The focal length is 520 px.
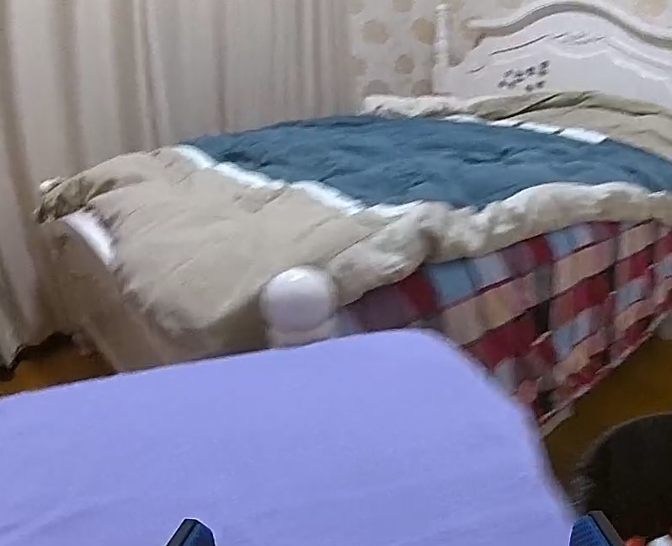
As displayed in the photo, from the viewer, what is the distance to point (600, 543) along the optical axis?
84mm

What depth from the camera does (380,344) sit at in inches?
15.92

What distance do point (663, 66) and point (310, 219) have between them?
191.7 cm

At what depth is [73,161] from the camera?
70.92 inches

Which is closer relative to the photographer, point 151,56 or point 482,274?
point 482,274

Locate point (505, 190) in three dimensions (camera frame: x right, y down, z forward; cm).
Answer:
(24.9, -13.1, 74.4)

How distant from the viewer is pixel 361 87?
8.846ft

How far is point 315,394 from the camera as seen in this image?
0.348 metres

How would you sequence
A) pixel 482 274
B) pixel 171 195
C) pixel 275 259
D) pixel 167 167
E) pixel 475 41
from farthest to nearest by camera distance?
1. pixel 475 41
2. pixel 167 167
3. pixel 171 195
4. pixel 482 274
5. pixel 275 259

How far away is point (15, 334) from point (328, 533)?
200.3 centimetres

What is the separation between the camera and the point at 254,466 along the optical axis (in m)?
0.287

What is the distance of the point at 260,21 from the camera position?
7.123 feet

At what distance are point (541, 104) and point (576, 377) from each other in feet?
4.501

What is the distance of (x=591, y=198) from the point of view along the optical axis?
0.806 meters

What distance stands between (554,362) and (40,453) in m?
0.781

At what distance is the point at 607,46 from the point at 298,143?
154.2cm

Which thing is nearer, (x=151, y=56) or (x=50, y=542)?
(x=50, y=542)

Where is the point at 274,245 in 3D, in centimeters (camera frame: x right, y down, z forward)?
(-6.4, -3.0, 54.6)

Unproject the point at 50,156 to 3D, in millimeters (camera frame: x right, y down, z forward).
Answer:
(-1079, -497, 1731)

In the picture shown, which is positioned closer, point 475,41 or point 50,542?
point 50,542

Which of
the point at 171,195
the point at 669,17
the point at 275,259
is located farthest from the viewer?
the point at 669,17

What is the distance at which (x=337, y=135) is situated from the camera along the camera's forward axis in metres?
1.428

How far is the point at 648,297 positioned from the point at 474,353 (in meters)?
0.722
